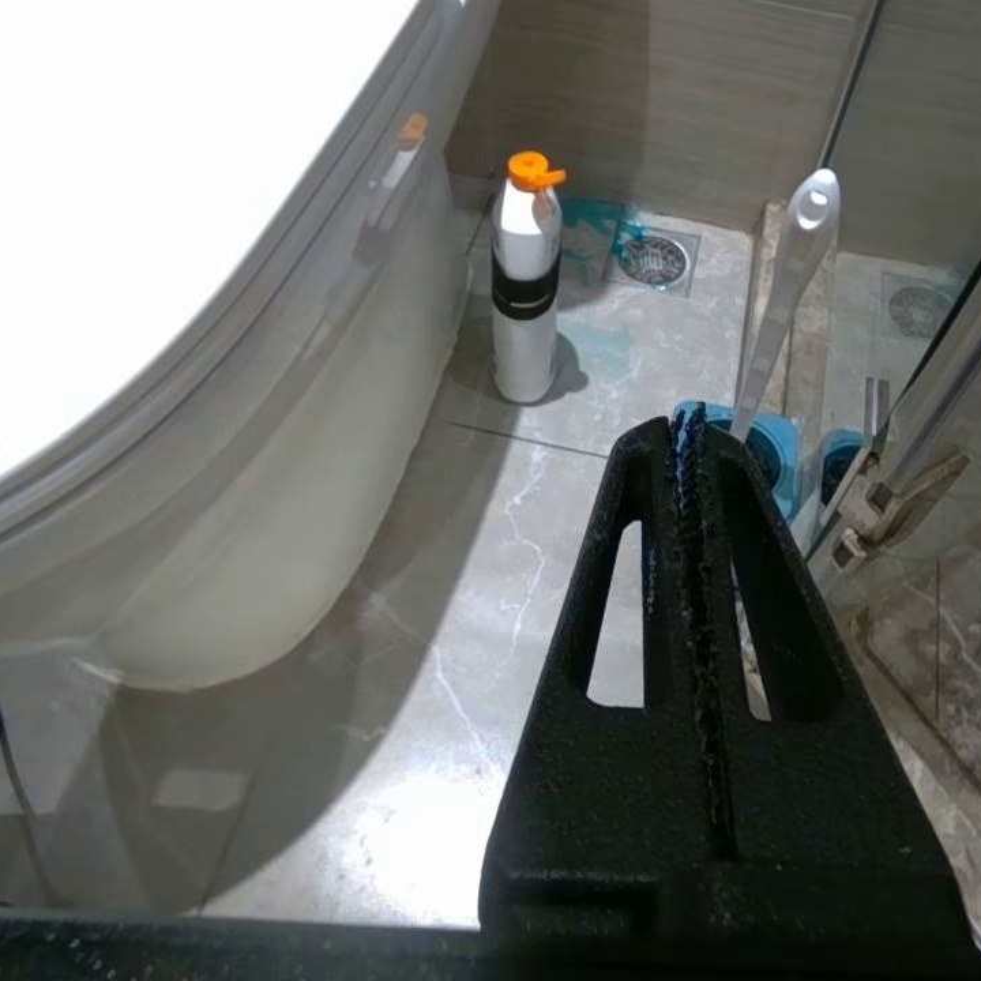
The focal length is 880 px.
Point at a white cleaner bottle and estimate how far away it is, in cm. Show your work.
Pixel: (527, 288)
Edges: (491, 276), (559, 278)
Span in the image = √((559 − 491)² + (278 − 276)²) = 68 px
Actual span ≈ 5.4 cm
Distance from the camera = focal length × actual span ÷ span in the image = 880 × 5.4 ÷ 68 = 69.9 cm
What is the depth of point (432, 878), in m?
0.619
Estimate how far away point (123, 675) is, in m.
0.648
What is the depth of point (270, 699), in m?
0.676
